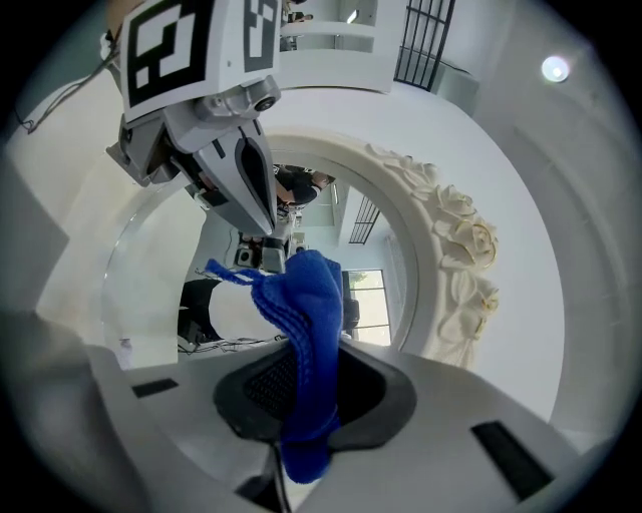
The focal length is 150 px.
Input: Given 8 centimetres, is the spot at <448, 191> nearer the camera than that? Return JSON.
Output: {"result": false}
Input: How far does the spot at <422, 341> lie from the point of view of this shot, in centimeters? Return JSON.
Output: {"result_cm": 9.3}
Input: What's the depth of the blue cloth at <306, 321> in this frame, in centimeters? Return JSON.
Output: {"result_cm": 9.1}
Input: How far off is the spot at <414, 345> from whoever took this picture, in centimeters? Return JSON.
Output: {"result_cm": 9.7}
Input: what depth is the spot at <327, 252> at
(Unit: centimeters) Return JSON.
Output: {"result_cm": 679.1}
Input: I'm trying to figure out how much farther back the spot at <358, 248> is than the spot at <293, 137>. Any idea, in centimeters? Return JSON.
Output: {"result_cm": 659.9}
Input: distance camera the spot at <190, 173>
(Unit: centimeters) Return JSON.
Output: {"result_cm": 6.8}
